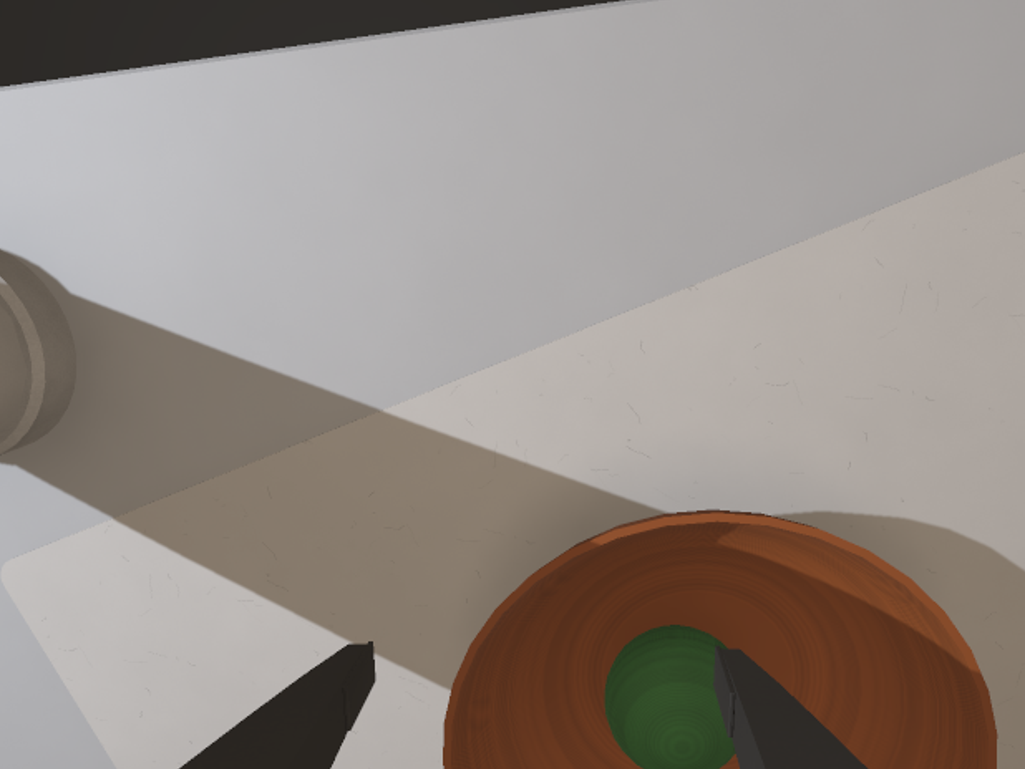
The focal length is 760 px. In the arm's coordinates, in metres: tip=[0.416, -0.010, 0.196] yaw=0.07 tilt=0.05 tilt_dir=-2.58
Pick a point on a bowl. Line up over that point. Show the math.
Bowl: pixel (757, 599)
Where the gripper would land: (580, 467)
Offset right in the image ≈ 0.073 m
Offset up in the image ≈ -0.053 m
Image right, in the arm's axes = (cos(yaw), sin(yaw)) = (cos(0.07), sin(0.07)) = (0.998, 0.070)
Image up, in the arm's axes = (-sin(yaw), cos(yaw)) = (-0.070, 0.998)
Move = offset right · image right + offset up · image up = 0.073 · (0.998, 0.070) + (-0.053) · (-0.070, 0.998) = (0.077, -0.048) m
Goal = tip + move = (0.416, -0.010) + (0.077, -0.048) = (0.493, -0.058) m
Length of the move = √(0.077² + (-0.048)²) = 0.091 m
Already lined up (within 0.02 m)? 0.091 ≥ 0.02, so no
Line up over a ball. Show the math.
Ball: pixel (669, 703)
Where the gripper would land: (580, 467)
Offset right in the image ≈ 0.035 m
Offset up in the image ≈ -0.070 m
Image right, in the arm's axes = (cos(yaw), sin(yaw)) = (cos(0.07), sin(0.07)) = (0.998, 0.070)
Image up, in the arm's axes = (-sin(yaw), cos(yaw)) = (-0.070, 0.998)
Move = offset right · image right + offset up · image up = 0.035 · (0.998, 0.070) + (-0.070) · (-0.070, 0.998) = (0.040, -0.067) m
Goal = tip + move = (0.416, -0.010) + (0.040, -0.067) = (0.456, -0.077) m
Length of the move = √(0.040² + (-0.067)²) = 0.078 m
Already lined up (within 0.02 m)? 0.078 ≥ 0.02, so no
